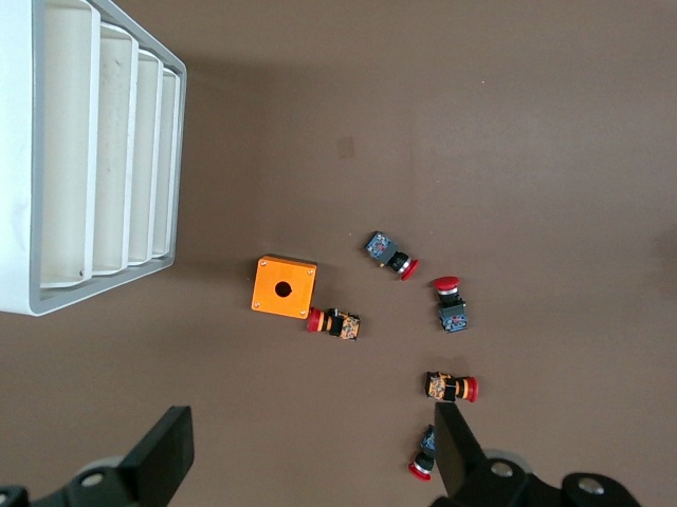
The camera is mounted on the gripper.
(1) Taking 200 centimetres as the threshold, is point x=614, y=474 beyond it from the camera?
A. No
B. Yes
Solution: A. No
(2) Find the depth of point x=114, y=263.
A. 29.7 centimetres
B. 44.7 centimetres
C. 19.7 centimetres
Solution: B. 44.7 centimetres
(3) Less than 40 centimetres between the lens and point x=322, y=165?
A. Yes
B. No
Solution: B. No
